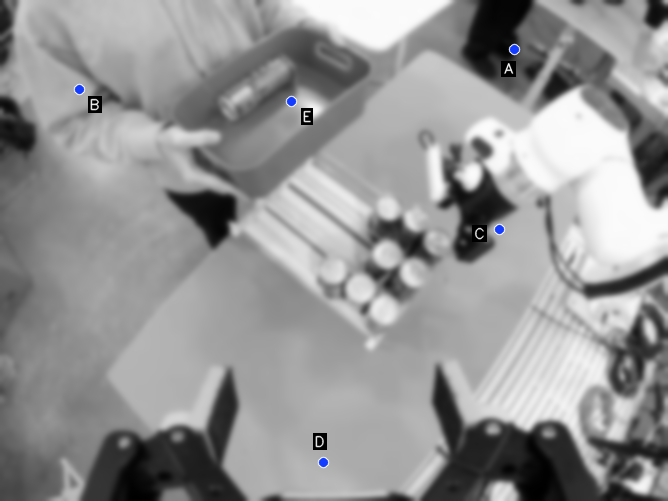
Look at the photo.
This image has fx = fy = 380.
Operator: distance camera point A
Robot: 2.146 m
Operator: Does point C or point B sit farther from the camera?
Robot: Point C
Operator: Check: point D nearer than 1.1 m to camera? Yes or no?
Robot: Yes
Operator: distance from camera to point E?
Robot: 0.606 m
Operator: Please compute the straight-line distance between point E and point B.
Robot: 0.361 m
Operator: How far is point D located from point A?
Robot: 2.687 m
